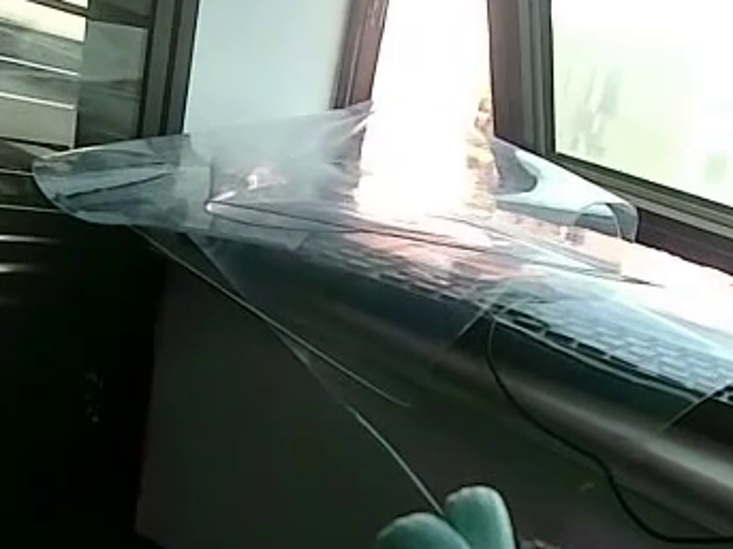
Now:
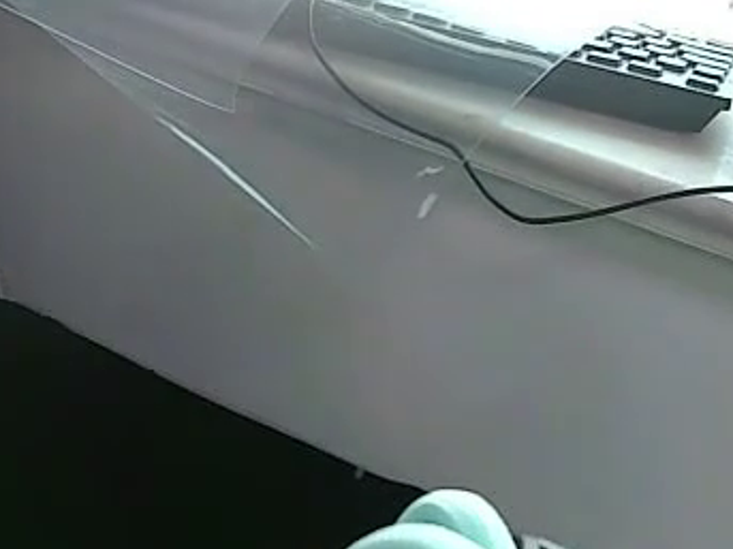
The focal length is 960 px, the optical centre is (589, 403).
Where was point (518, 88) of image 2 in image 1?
[665, 417]
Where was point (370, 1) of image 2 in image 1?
[542, 328]
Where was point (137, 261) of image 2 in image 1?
[278, 520]
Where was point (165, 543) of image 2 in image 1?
out of view
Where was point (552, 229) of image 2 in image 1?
out of view
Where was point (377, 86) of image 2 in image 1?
[538, 400]
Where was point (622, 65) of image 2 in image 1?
out of view
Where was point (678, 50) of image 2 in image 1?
out of view
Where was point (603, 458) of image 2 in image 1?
out of view
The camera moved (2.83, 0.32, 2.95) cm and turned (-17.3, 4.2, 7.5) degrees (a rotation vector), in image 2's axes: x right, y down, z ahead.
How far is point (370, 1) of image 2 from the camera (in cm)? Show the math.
Same point in image 1: (542, 328)
Lens distortion: small
With the camera's turn undone = (542, 328) rotated by (17.3, -4.2, -7.5) degrees = (434, 31)
Disparity in x = 434 - 370 = 64 px
Pixels from centre = 434 - 589 = -155 px
Depth = (focal length × move right - pixels from centre × move ahead) / disparity = (960 × 2.83 - (-155) × 2.95) / 64 = (2716.8 - (-457.25)) / 64 = 3174.05 / 64 = 49.6 cm
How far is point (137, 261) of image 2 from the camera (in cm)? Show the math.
Same point in image 1: (278, 520)
Lens distortion: small
With the camera's turn undone = (278, 520) rotated by (17.3, -4.2, -7.5) degrees = (196, 274)
Disparity in x = 196 - 137 = 59 px
Pixels from centre = 196 - 589 = -393 px
Depth = (focal length × move right - pixels from centre × move ahead) / disparity = (960 × 2.83 - (-393) × 2.95) / 59 = (2716.8 - (-1159.35)) / 59 = 3876.15 / 59 = 65.7 cm
